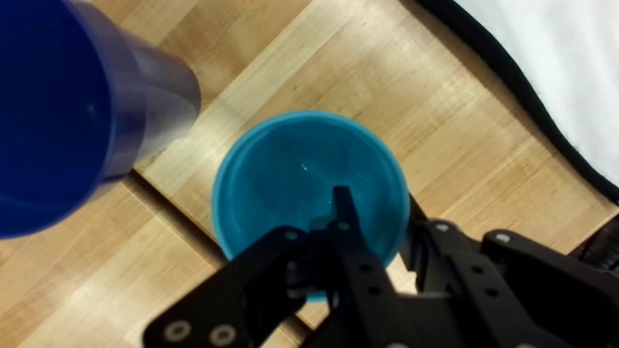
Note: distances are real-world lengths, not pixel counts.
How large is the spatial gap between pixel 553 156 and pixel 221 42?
264 mm

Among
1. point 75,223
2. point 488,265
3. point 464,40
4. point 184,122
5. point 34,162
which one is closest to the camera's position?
point 488,265

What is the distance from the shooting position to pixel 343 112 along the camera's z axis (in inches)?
10.23

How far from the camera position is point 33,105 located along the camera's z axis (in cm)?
17.8

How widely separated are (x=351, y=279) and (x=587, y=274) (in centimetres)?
7.1

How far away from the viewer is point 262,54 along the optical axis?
0.817 feet

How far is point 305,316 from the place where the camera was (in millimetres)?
295

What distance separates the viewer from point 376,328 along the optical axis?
72 millimetres

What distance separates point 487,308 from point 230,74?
220mm

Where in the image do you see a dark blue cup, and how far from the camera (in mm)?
(136, 96), 125 mm

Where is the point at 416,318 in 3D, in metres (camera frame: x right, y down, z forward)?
(0.026, 0.035, 0.087)

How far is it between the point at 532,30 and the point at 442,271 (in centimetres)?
22.2

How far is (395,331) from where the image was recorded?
7.2cm

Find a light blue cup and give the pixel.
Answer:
(271, 168)

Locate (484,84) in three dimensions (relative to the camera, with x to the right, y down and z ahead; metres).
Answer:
(0.128, -0.065, 0.261)

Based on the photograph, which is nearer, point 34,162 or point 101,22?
point 101,22

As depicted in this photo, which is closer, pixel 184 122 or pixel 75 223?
pixel 184 122

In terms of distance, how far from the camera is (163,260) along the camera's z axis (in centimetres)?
27.7

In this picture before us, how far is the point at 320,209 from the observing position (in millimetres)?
217
